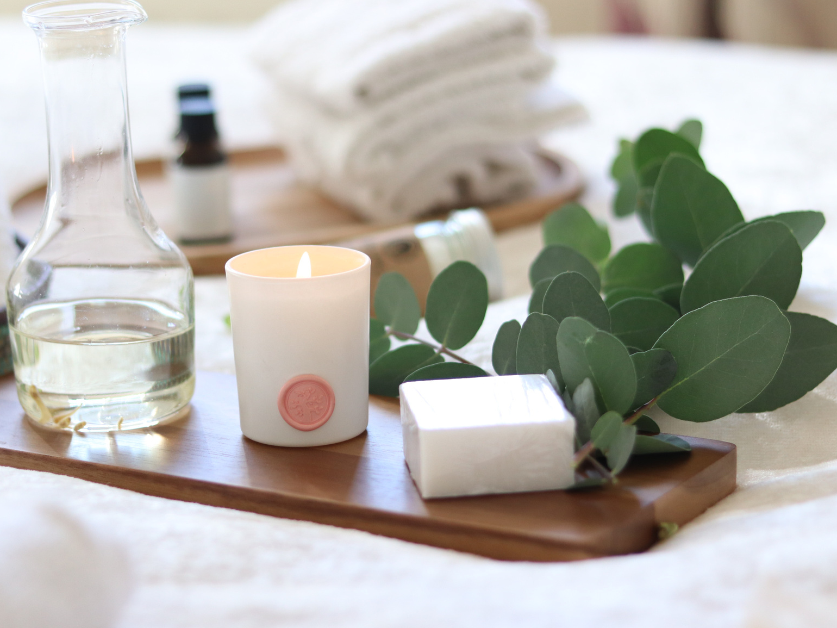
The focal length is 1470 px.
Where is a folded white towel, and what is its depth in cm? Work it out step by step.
Pixel: (423, 150)
Edge pixels: (293, 159), (583, 116)
Size in pixels = √((583 - 293)² + (159 - 116)²) = 293 px
Real size ≈ 21.4 cm
Distance from the camera = focal length · real size / size in pixels = 1470 · 21.4 / 293 = 107.4 cm
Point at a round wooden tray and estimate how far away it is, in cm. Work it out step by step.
Pixel: (304, 207)
Edge pixels: (18, 216), (581, 190)
Size in pixels = √((581 - 18)² + (216 - 190)²) = 564 px
Real size ≈ 42.8 cm
Distance from the camera = focal length · real size / size in pixels = 1470 · 42.8 / 564 = 111.6 cm
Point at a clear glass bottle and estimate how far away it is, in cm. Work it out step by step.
Pixel: (98, 247)
Edge pixels: (81, 0), (107, 429)
Size in pixels = √((107 - 81)² + (429 - 0)²) = 430 px
Real size ≈ 21.9 cm
Distance from the camera = focal length · real size / size in pixels = 1470 · 21.9 / 430 = 74.9 cm
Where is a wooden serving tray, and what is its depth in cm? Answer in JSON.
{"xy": [326, 477], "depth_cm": 70.3}
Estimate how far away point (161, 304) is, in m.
0.770
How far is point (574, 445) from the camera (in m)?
0.682
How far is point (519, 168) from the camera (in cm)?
109.6
